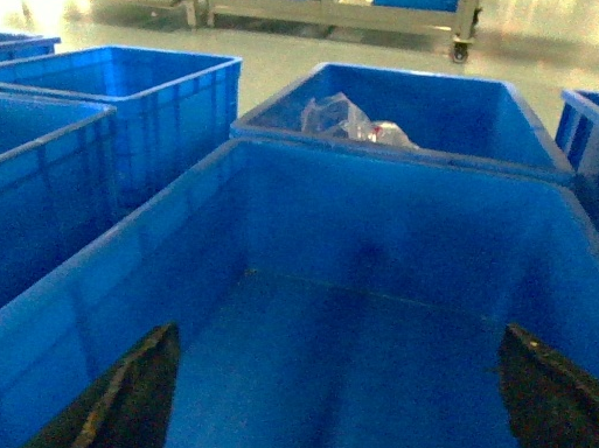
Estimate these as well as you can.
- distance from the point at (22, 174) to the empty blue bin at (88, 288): 0.22m
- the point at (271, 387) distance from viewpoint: 0.40m
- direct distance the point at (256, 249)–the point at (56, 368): 0.29m
